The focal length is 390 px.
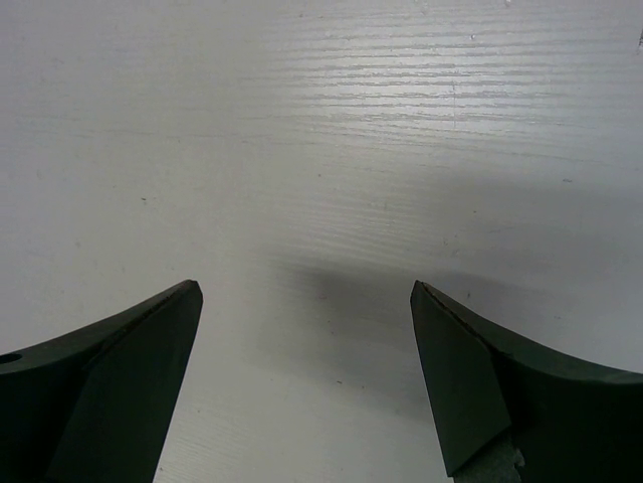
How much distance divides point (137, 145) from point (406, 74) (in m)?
0.16

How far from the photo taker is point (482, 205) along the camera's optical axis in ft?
0.60

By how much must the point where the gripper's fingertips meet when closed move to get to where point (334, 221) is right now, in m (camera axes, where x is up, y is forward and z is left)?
(0.030, 0.059, -0.013)

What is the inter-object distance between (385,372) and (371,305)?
0.04 metres

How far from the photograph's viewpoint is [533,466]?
2.75 inches

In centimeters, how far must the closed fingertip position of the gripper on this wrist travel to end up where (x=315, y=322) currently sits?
8.1

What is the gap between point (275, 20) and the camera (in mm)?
194

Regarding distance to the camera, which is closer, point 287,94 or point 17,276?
point 287,94

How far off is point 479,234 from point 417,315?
66mm

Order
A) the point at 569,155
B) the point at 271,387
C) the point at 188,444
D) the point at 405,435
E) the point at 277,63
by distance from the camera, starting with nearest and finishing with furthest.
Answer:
1. the point at 569,155
2. the point at 277,63
3. the point at 405,435
4. the point at 271,387
5. the point at 188,444

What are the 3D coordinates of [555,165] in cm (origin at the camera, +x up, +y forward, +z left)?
(3.6, 17.1, -10.2)

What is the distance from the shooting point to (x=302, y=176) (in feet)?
0.68

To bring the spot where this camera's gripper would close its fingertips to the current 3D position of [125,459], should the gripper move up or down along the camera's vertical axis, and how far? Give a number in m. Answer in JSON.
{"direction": "down", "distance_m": 0.035}

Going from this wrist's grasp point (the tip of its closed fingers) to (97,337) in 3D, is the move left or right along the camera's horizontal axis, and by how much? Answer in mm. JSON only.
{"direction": "left", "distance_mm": 45}

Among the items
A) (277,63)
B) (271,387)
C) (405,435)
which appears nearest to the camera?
(277,63)

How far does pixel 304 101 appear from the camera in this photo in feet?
0.65

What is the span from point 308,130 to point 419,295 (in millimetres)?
106

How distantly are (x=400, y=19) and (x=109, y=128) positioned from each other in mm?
181

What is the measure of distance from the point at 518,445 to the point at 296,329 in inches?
6.62

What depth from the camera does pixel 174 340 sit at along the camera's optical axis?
0.12 meters

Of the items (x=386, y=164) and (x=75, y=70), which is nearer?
(x=386, y=164)

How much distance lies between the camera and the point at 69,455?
7.4 centimetres

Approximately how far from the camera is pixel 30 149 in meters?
0.27

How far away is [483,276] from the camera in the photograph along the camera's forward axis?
191 millimetres

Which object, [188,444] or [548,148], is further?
[188,444]

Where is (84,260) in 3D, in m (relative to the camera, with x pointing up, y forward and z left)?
(-0.009, 0.271, 0.165)

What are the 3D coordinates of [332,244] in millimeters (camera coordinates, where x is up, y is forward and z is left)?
(2, 212, -5)
